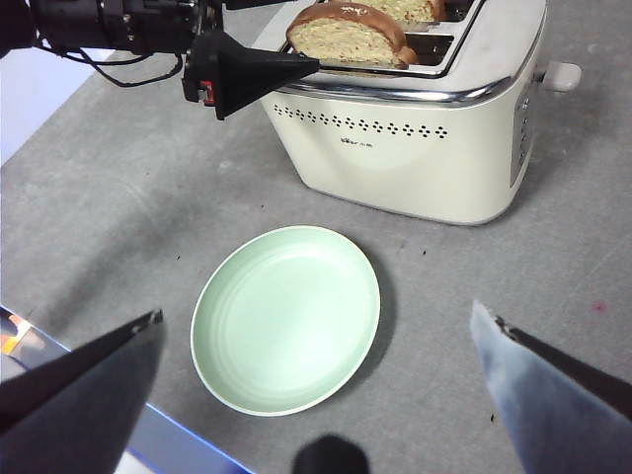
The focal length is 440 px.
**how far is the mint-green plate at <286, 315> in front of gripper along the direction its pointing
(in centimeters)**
28.4 centimeters

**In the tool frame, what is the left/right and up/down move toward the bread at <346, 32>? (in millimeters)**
18 millimeters to the right, then 94 millimeters up

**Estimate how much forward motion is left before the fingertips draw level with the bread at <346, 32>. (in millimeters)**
268 millimeters

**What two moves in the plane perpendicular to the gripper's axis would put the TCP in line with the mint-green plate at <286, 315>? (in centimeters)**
3.8 centimeters to the left, then 17.2 centimeters down

